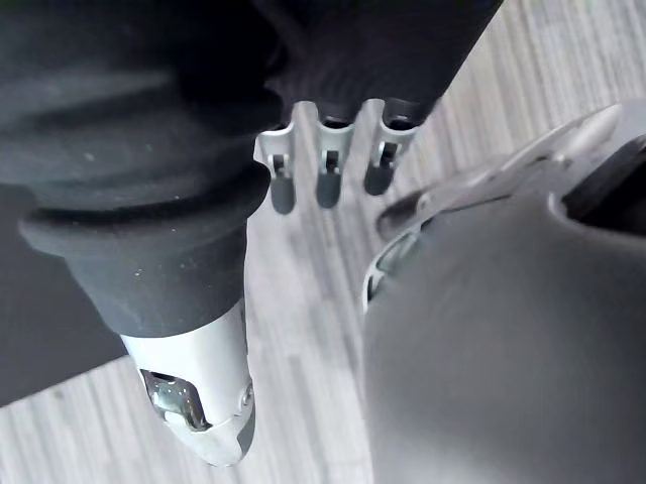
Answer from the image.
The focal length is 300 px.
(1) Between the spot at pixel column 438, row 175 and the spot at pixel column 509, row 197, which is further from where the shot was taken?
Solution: The spot at pixel column 438, row 175, by depth.
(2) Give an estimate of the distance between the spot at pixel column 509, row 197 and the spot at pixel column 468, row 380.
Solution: roughly 0.094m
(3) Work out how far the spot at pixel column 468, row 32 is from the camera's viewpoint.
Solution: Estimated at 0.072m.
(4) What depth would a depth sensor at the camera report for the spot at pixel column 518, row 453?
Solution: About 0.079m.
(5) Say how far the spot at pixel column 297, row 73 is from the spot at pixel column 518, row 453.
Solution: Looks like 0.107m.
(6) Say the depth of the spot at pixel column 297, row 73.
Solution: Somewhere near 0.060m.
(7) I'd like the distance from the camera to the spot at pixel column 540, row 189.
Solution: 0.139m, roughly.
